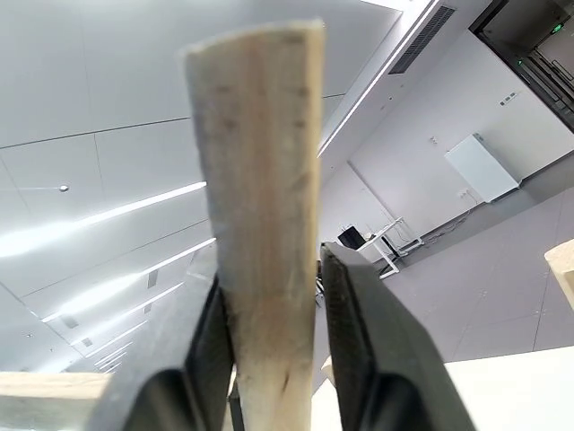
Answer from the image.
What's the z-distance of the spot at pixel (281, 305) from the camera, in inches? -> Roughly 2.7 inches.
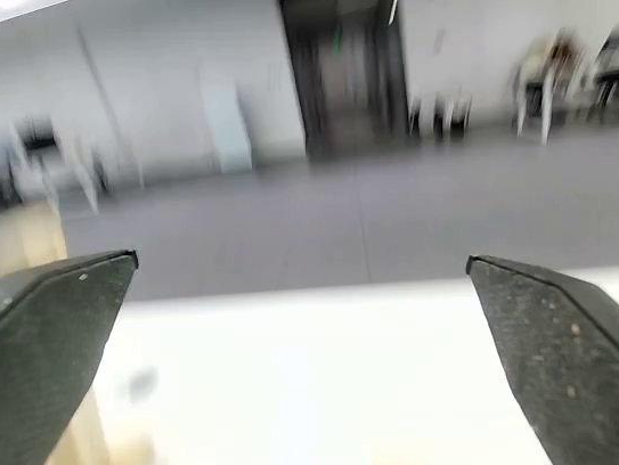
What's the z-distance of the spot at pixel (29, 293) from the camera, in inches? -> Roughly 2.4 inches.
